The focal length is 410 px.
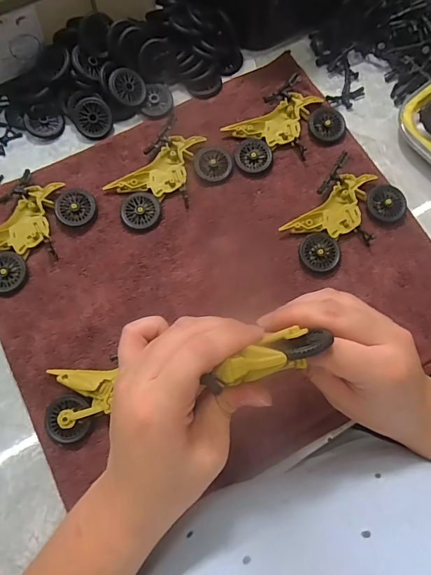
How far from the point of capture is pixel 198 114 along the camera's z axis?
0.423m

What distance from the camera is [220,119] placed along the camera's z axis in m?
0.421

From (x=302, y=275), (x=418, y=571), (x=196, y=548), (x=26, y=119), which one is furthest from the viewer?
(x=26, y=119)

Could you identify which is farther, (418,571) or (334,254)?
(334,254)

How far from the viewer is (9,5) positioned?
14.07 inches

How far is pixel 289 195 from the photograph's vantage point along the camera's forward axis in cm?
39.7

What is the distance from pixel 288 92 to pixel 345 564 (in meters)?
0.402

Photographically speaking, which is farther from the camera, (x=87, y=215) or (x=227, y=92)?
(x=227, y=92)

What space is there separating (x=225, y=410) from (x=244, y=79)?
36.2 cm

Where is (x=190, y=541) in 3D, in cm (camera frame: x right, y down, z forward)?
(-1.5, 15.8, 25.3)

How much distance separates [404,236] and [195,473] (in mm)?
299

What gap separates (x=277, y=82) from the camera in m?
0.428

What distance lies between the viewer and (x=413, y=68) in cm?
42.6

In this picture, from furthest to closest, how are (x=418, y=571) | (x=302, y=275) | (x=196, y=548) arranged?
(x=302, y=275) > (x=196, y=548) > (x=418, y=571)

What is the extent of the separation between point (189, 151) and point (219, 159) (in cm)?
3.1

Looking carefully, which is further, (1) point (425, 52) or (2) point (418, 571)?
(1) point (425, 52)

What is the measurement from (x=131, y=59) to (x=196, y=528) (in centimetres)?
41.6

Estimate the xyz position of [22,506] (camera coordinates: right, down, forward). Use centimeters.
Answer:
(-15.3, 17.3, 32.2)

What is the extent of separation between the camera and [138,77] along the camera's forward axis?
16.38 inches

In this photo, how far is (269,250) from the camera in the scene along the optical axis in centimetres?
37.8

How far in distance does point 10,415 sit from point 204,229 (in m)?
0.233

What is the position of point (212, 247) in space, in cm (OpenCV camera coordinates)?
(-0.3, -3.7, 38.0)

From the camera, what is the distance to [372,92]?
17.36 inches
